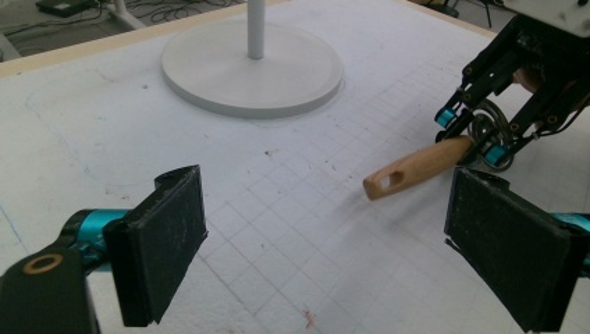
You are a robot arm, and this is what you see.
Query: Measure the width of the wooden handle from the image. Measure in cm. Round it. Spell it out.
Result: Two centimetres
